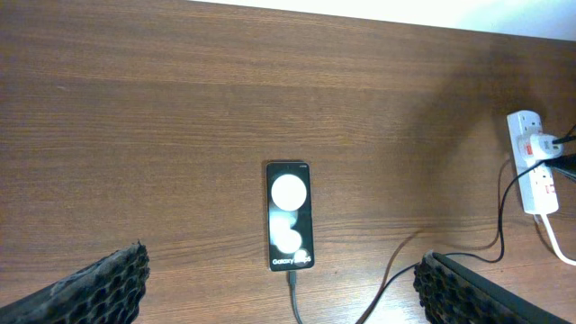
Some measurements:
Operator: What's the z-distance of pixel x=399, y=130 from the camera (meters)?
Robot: approx. 0.542 meters
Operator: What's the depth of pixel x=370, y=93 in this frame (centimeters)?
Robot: approx. 54.2 centimeters
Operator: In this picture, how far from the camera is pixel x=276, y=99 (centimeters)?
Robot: approx. 49.5 centimeters
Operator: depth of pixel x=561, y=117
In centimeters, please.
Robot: approx. 65.3 centimeters
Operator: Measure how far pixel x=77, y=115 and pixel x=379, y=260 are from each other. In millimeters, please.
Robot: approx. 514 millimeters
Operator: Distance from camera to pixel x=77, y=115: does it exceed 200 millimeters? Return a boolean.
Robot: true
